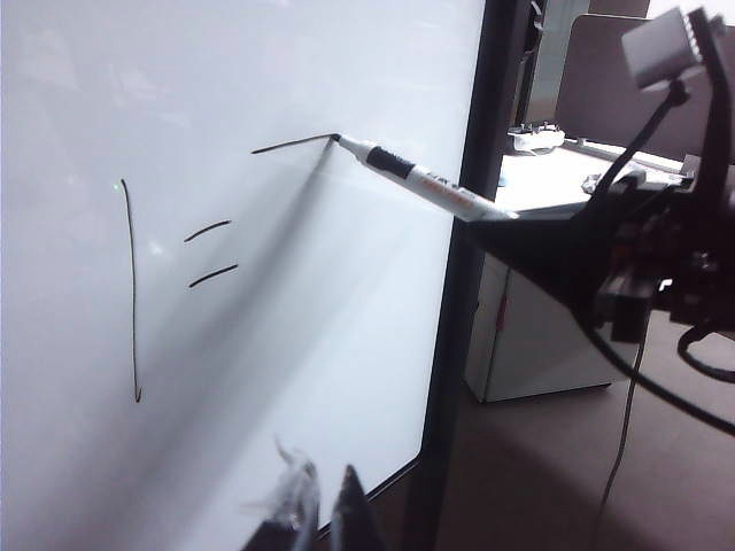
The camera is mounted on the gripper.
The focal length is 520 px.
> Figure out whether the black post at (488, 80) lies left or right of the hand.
right
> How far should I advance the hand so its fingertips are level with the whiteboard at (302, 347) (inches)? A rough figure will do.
9 in
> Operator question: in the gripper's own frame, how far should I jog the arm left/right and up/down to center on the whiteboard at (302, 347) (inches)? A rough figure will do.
2 in to the left and 6 in down
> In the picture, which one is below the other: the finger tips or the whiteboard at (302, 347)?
the finger tips
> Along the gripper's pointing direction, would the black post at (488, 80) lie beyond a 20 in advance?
no
